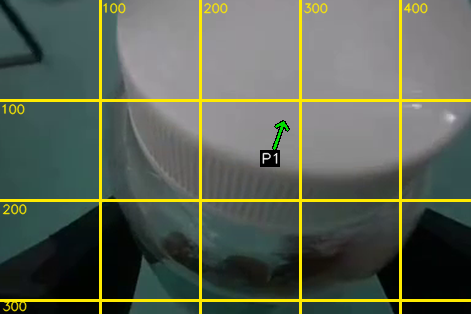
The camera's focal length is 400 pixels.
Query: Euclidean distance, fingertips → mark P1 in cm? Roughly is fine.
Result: My estimate: 6 centimeters.
